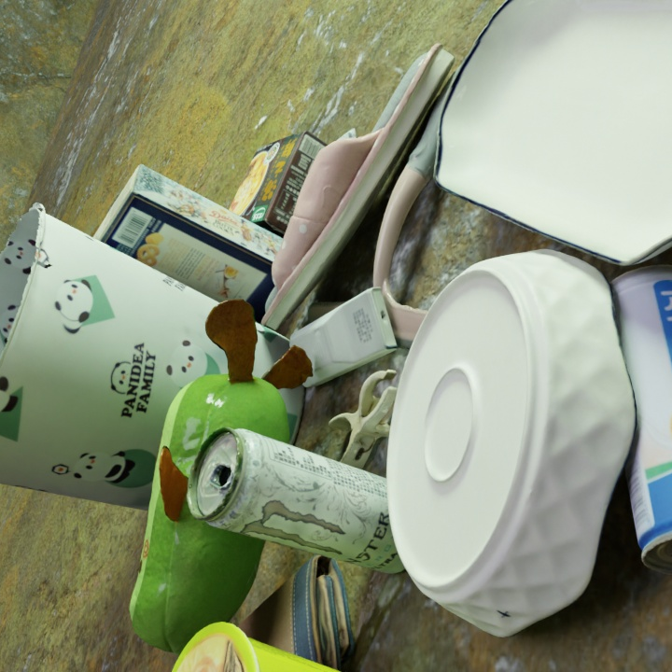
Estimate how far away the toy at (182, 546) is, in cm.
59.6
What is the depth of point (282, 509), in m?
0.492
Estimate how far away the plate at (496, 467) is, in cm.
45.6
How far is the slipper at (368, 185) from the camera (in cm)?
71.4
